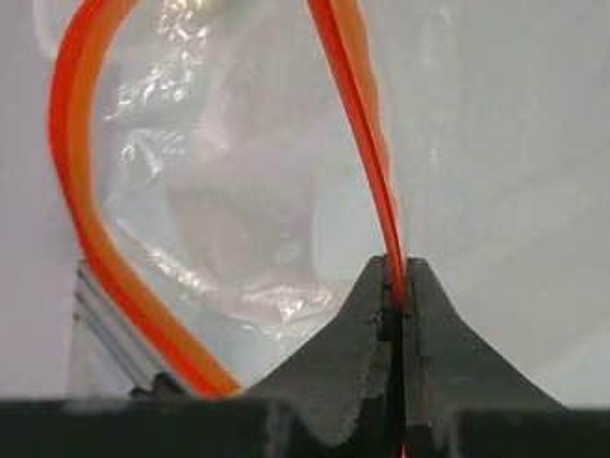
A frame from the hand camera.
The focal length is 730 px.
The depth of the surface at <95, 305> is 0.830 m.
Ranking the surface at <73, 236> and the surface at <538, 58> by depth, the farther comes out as the surface at <73, 236>.
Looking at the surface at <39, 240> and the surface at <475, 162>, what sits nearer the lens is the surface at <475, 162>.
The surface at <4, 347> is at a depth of 0.847 m.
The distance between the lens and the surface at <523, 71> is 0.386 m.
